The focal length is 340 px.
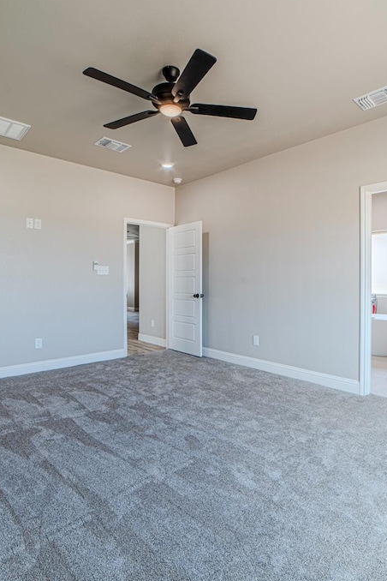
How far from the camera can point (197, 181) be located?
224 inches

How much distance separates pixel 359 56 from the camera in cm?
244

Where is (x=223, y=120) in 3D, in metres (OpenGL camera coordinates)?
(0.31, 1.72, -3.39)

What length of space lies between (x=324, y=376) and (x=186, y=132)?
9.98 ft

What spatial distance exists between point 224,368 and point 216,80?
347 centimetres

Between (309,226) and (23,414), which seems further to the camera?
(309,226)

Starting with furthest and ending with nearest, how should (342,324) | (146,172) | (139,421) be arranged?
1. (146,172)
2. (342,324)
3. (139,421)

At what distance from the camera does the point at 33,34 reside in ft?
7.66

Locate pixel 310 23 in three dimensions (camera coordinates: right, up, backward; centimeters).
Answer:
(77, 175, -215)

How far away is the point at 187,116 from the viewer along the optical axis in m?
3.38

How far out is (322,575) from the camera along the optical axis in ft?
4.70

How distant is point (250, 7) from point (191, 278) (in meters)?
3.88

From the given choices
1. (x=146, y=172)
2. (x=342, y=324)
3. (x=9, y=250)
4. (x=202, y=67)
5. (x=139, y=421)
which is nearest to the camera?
(x=202, y=67)

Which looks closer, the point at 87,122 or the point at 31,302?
the point at 87,122

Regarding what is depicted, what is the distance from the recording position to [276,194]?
4.43m

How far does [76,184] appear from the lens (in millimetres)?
4981

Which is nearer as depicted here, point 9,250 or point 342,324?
point 342,324

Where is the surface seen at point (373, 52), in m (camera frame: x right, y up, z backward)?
(1.33, 1.75, -2.40)

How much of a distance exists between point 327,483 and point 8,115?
14.0 feet

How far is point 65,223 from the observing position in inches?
193

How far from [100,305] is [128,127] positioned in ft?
8.69

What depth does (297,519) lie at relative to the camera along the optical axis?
5.78 ft

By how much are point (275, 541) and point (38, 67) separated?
350 centimetres
